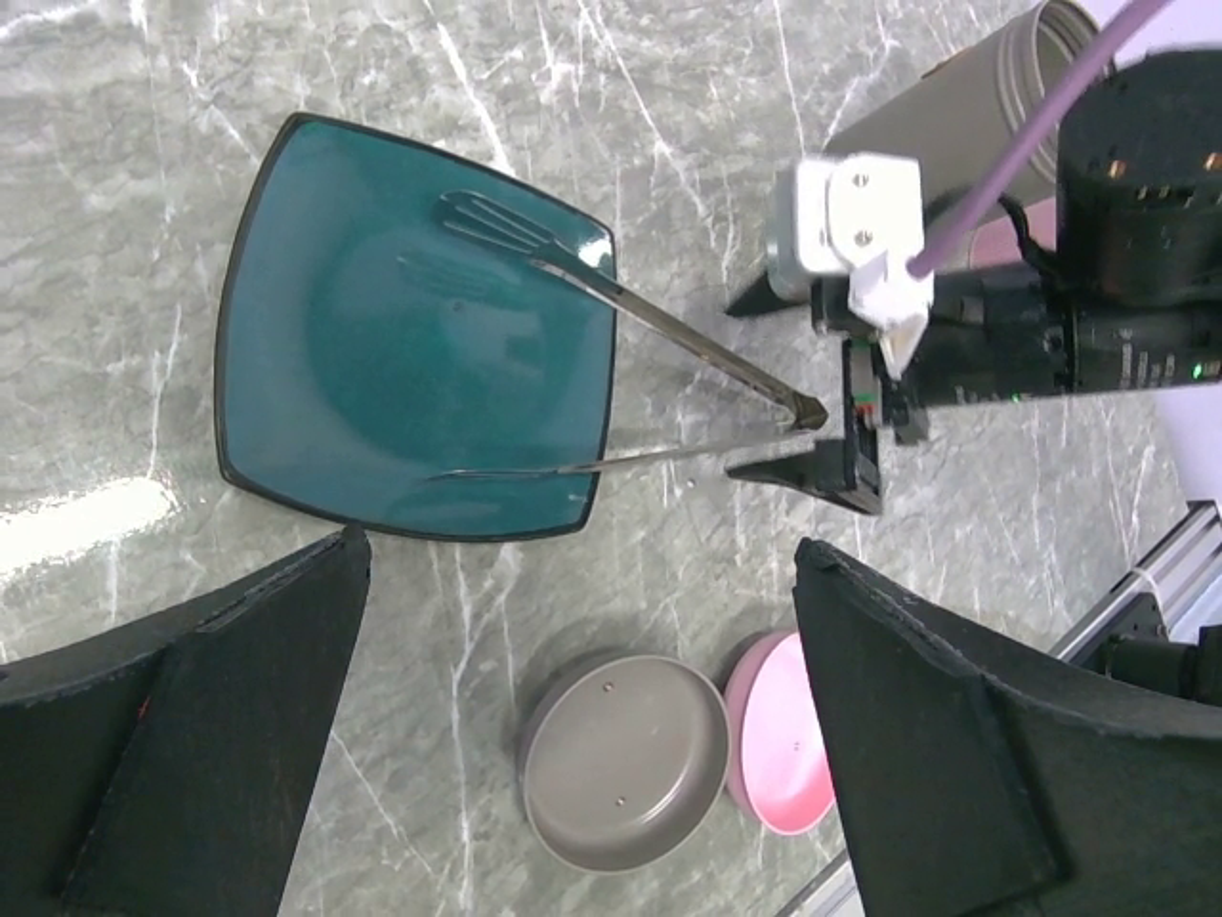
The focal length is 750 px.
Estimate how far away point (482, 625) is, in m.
0.37
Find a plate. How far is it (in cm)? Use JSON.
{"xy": [384, 344], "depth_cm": 34.5}
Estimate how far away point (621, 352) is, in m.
0.43
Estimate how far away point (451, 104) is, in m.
0.39
